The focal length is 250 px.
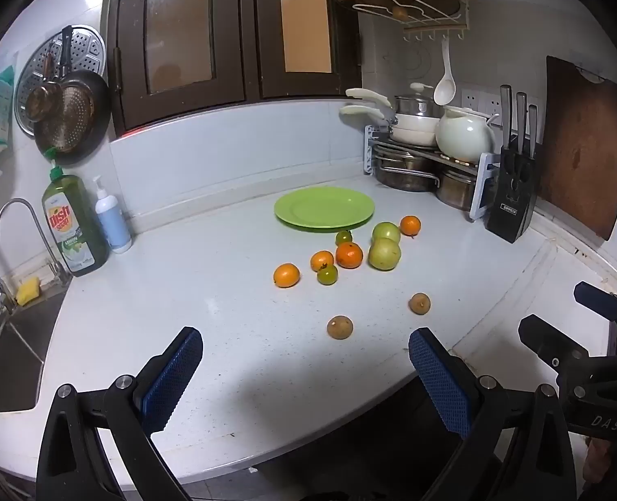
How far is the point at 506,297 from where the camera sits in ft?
0.986

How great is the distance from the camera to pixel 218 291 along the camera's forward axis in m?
0.355

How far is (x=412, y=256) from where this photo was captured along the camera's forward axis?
15.96 inches

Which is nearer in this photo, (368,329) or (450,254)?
(368,329)

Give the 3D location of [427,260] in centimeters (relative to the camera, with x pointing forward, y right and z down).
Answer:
(39.4, 20.5, 1.6)

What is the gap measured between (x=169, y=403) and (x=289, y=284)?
28.1 centimetres

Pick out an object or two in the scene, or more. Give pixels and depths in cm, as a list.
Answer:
- tabletop [186, 290]: 35.6 cm

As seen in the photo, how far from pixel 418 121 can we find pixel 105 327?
2.713 ft

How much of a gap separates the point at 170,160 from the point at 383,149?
1.857 ft

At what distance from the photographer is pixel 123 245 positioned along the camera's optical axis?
0.460 m

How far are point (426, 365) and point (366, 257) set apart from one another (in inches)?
12.91

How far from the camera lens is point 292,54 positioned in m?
0.575

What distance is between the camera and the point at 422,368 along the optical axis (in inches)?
3.50

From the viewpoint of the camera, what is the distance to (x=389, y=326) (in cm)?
28.5

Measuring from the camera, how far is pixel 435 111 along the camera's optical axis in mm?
554

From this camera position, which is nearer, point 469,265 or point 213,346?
point 213,346

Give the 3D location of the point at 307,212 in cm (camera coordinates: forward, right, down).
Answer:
(55.5, -0.1, -8.5)
